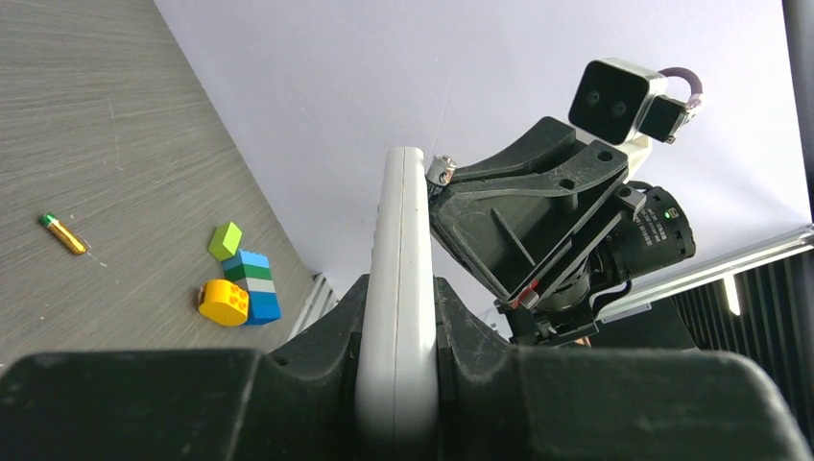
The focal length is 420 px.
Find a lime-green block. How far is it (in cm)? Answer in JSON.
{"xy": [227, 235], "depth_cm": 56.8}
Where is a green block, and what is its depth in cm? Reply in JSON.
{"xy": [244, 271], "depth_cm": 56.0}
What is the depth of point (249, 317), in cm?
54.6
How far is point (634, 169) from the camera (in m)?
0.243
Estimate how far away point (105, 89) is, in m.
0.488
